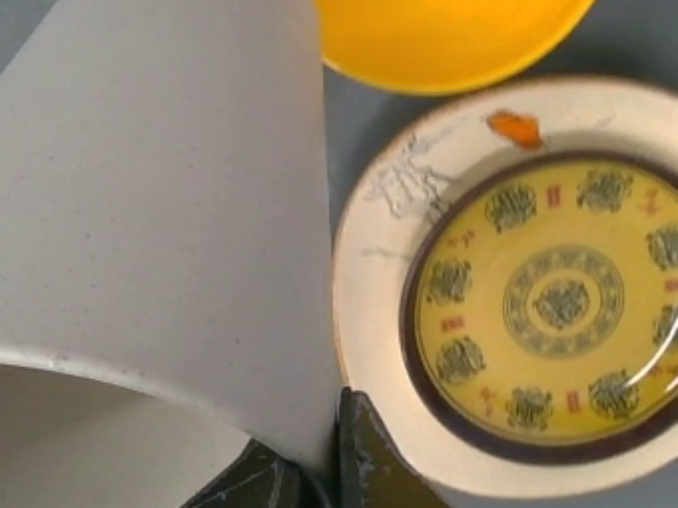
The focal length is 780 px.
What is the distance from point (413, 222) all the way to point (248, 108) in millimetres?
211

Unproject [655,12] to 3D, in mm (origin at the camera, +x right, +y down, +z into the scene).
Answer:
(135, -103, 337)

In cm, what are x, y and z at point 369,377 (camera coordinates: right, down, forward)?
(1.4, 5.7, 35.4)

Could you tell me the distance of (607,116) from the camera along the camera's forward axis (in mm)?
323

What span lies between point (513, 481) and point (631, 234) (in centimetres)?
12.9

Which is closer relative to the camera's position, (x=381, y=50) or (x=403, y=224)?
(x=381, y=50)

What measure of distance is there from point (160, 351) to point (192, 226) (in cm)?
2.3

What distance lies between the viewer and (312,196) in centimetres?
14.3

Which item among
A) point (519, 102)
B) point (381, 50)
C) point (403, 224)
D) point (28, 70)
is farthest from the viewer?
point (403, 224)

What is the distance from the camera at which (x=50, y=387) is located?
0.155 meters

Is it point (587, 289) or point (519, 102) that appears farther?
point (587, 289)

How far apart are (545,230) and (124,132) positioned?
0.837 ft

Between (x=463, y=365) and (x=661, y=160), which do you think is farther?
(x=463, y=365)

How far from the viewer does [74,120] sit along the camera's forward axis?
0.122 meters

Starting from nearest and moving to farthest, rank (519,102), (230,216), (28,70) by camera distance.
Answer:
(230,216), (28,70), (519,102)

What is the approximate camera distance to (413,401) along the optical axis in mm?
359

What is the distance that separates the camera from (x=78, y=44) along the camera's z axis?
14.1cm

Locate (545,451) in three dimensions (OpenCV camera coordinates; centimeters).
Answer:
(9.9, 9.5, 36.8)

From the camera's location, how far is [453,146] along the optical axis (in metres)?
0.328

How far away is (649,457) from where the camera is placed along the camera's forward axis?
0.365 m

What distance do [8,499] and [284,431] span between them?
7.0cm

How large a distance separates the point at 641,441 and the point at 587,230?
106mm

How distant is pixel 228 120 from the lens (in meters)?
0.133
